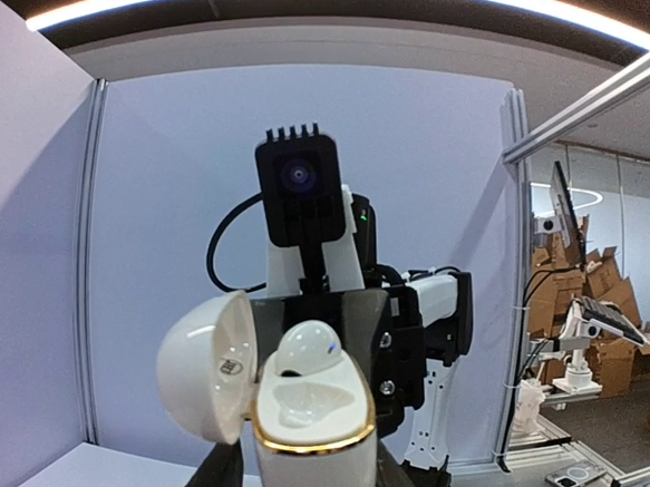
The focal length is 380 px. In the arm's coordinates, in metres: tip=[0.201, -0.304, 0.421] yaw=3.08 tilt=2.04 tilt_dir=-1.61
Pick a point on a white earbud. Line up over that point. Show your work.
White earbud: pixel (309, 349)
Spot straight below the gripper: (299, 454)
Error right in the image ≈ 0.001 m
Error up in the image ≈ -0.005 m, after correcting for the viewing angle (in raw pixels, the point is above the landing spot)
Image right, in the arm's axes = (cos(yaw), sin(yaw)) = (cos(3.08), sin(3.08)) = (-0.998, 0.062)
Image up, in the arm's axes = (-sin(yaw), cos(yaw)) = (-0.062, -0.998)
Move = error right * image right + error up * image up = 0.001 * (-0.998, 0.062) + (-0.005) * (-0.062, -0.998) = (-0.001, 0.005) m
Target = tip + move = (0.201, -0.304) + (-0.001, 0.005) = (0.200, -0.299) m
Length of the move = sqrt((-0.001)^2 + 0.005^2) = 0.005 m
Lined up already (within 0.02 m)? 0.005 < 0.02, so yes
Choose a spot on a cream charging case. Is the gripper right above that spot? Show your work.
Cream charging case: pixel (207, 351)
Spot straight below the gripper: (299, 454)
Error right in the image ≈ -0.020 m
Error up in the image ≈ -0.020 m, after correcting for the viewing angle (in raw pixels, the point is above the landing spot)
Image right, in the arm's axes = (cos(yaw), sin(yaw)) = (cos(3.08), sin(3.08)) = (-0.998, 0.062)
Image up, in the arm's axes = (-sin(yaw), cos(yaw)) = (-0.062, -0.998)
Move = error right * image right + error up * image up = -0.020 * (-0.998, 0.062) + (-0.020) * (-0.062, -0.998) = (0.021, 0.019) m
Target = tip + move = (0.201, -0.304) + (0.021, 0.019) = (0.222, -0.285) m
Length of the move = sqrt(0.021^2 + 0.019^2) = 0.028 m
Lined up (within 0.02 m)? 0.028 >= 0.02, so no
